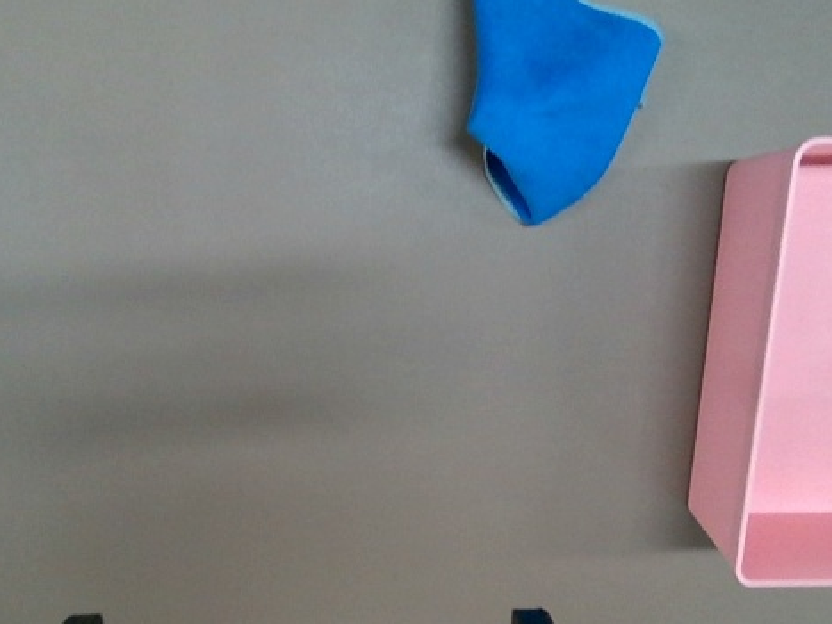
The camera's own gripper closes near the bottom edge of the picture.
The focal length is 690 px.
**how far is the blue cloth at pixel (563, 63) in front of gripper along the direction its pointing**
The blue cloth at pixel (563, 63) is 337 millimetres ahead.

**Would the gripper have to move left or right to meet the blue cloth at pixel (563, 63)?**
Confirmed: right.

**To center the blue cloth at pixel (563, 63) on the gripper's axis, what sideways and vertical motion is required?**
In the gripper's own frame, pointing the fingers straight at the blue cloth at pixel (563, 63) calls for a shift of 157 millimetres to the right and 234 millimetres up.

